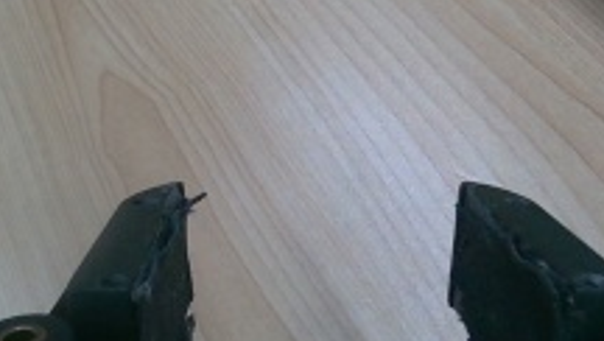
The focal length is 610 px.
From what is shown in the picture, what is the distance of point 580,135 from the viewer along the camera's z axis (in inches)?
7.38

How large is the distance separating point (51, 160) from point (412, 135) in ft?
0.40

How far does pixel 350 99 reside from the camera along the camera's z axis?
0.663 feet

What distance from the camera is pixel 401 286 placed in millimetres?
172

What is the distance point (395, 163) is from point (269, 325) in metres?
0.06

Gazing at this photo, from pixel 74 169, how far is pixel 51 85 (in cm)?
3.8

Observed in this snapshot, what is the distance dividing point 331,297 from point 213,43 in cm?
10.2

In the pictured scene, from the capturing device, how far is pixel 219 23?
222 millimetres

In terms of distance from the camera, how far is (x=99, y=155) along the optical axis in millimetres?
203

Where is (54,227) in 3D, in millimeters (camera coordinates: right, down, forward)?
(-80, 19, 192)

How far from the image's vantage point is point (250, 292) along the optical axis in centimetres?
17.6

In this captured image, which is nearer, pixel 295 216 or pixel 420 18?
pixel 295 216

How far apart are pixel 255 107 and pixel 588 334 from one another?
14.7 centimetres

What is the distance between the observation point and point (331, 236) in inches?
7.12

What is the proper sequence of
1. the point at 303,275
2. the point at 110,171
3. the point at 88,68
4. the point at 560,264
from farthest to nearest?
the point at 88,68
the point at 110,171
the point at 303,275
the point at 560,264

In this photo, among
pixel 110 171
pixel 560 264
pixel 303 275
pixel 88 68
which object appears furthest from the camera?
pixel 88 68

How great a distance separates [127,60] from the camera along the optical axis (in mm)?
219

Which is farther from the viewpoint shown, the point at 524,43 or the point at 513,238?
the point at 524,43

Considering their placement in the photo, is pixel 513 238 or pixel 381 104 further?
pixel 381 104

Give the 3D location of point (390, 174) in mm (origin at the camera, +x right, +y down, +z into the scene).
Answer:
(27, 1, 188)

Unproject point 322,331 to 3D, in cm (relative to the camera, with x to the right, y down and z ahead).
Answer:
(0.6, 4.5, 16.9)

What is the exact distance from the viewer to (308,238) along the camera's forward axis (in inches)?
7.14

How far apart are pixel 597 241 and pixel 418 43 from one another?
85 millimetres
